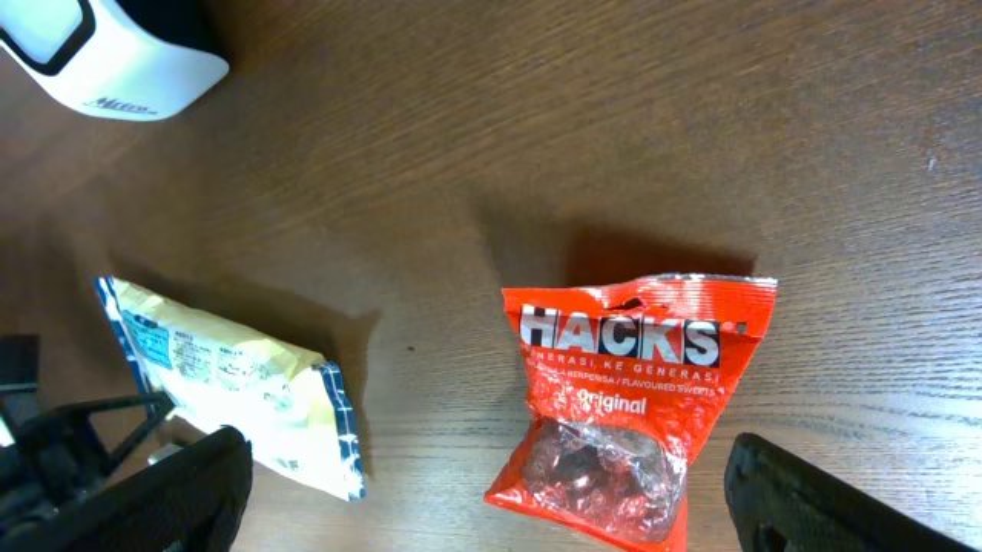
Question: How far should I advance the hand so its fingertips are level with the packet at (247, 382)? (in inches)
Answer: 8.3

Question: what's the side-to-side gap from the fingers to the packet at (247, 382)
(in inches) Count right as positive.
Answer: -6.6

